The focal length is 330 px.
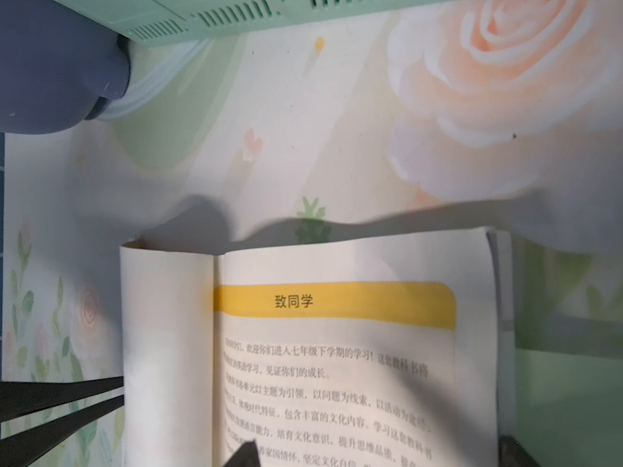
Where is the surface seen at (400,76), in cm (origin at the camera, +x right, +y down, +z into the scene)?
(3.7, -5.8, 13.4)

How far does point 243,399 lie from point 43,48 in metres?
0.241

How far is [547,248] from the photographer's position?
9.5 cm

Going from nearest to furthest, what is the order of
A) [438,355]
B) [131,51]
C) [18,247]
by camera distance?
[438,355] → [131,51] → [18,247]

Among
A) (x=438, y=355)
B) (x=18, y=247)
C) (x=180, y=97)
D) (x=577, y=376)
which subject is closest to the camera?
(x=577, y=376)

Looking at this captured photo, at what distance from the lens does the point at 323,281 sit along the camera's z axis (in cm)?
14.7

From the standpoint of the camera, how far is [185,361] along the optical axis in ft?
0.594

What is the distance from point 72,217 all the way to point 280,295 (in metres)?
0.300

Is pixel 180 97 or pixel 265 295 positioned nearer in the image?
pixel 265 295

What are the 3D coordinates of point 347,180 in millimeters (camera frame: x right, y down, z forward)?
(17, -21, 148)

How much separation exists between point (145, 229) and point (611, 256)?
278 mm

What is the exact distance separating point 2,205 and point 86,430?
0.410m

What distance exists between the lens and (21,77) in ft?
0.839

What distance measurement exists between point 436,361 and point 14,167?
0.592 m

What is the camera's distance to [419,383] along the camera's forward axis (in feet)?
0.388

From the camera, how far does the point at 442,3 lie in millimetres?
123

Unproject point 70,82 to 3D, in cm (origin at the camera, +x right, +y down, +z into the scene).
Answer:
(-16.4, -9.7, 27.1)

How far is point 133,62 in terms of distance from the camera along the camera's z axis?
0.289 m

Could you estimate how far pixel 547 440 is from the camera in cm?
9.1

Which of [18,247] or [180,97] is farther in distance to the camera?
[18,247]

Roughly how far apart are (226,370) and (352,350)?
0.082 meters

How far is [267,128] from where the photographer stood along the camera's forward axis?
184 millimetres

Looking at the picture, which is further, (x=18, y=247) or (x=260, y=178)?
(x=18, y=247)
